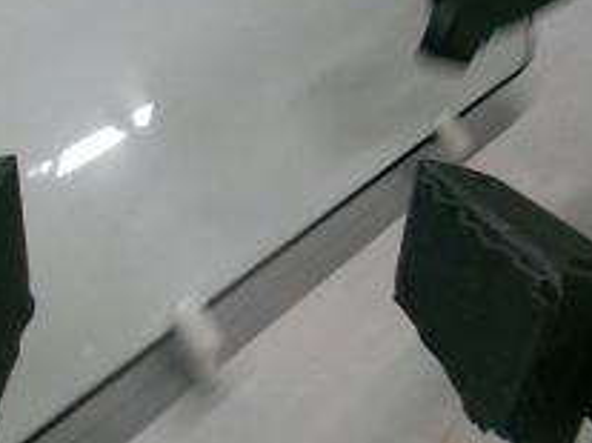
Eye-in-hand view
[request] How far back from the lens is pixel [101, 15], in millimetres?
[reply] 233 millimetres
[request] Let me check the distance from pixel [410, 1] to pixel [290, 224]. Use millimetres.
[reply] 145 millimetres
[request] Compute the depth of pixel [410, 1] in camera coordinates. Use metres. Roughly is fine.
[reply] 0.33 metres
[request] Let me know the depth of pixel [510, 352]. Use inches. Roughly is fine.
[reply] 4 inches
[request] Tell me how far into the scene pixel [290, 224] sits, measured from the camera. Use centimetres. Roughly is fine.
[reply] 26 centimetres
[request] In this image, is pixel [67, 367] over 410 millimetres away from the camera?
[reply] no
